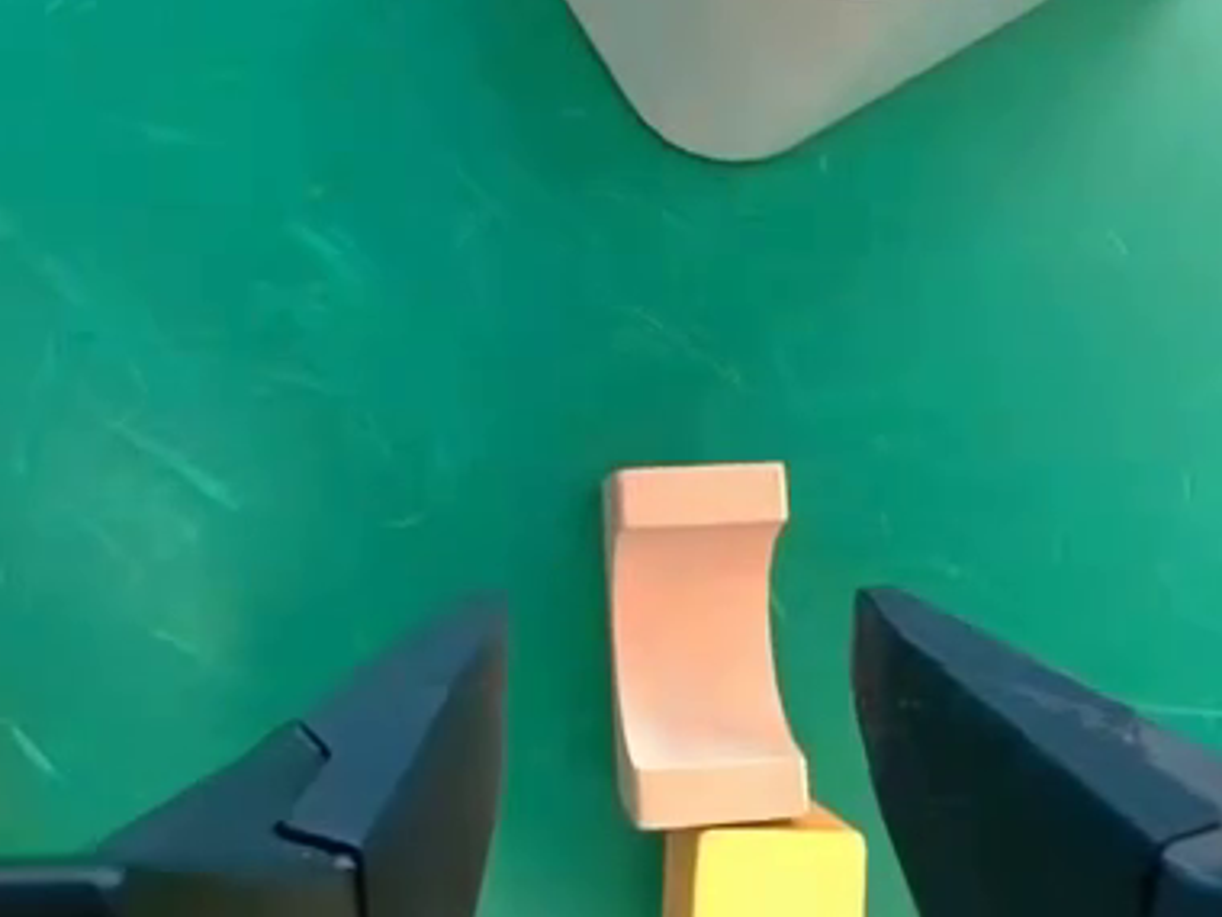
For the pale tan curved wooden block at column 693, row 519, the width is 3.0 cm.
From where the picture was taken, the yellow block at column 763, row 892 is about 17.4 cm away.
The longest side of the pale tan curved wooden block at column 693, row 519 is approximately 6.1 cm.
